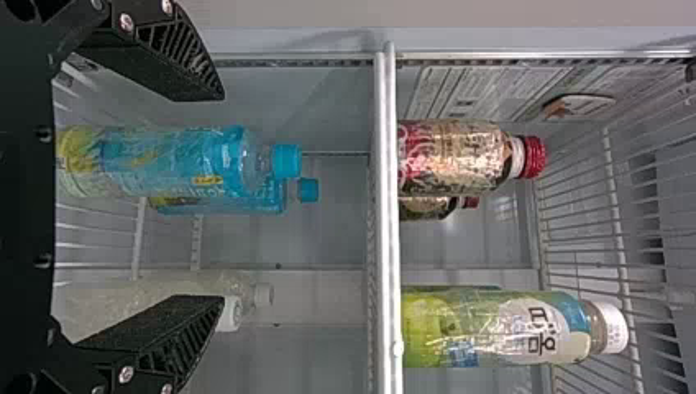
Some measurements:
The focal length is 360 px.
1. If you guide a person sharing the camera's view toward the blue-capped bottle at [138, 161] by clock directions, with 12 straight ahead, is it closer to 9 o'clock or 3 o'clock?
9 o'clock
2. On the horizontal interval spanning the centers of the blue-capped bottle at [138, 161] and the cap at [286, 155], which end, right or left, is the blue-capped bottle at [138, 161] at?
Left
